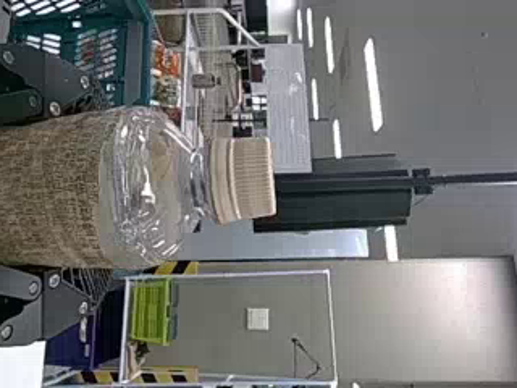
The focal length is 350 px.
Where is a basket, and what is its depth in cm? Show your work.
Location: (154, 322)
Edges: (153, 343), (156, 281)
Span in pixels = sqrt((156 - 153)**2 + (343 - 281)**2) = 62 px
Actual span ~ 31.8 cm
Distance from the camera = focal length * actual span / span in pixels = 350 * 31.8 / 62 = 179.5 cm
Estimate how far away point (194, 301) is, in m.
2.214
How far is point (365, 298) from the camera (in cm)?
213.0
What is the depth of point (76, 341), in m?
1.649
